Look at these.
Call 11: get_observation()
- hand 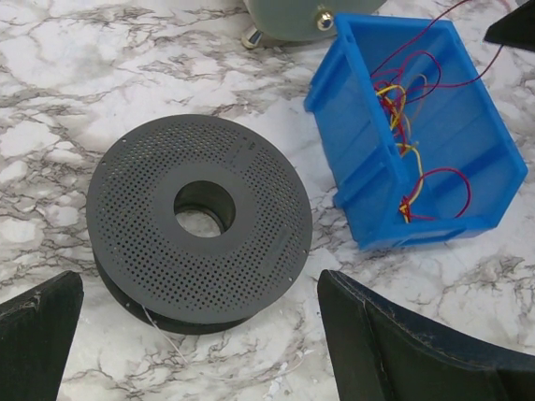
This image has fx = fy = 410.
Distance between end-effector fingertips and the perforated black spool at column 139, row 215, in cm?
20.1
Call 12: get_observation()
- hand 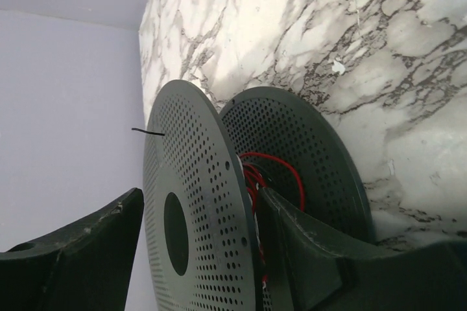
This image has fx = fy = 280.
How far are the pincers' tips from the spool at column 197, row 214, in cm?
1.2
